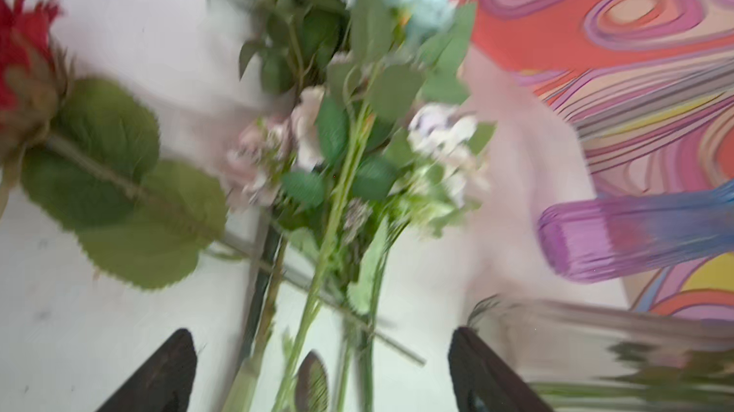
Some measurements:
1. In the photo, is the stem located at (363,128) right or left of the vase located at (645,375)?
Left
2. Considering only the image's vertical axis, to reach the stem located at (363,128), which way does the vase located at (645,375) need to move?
Up
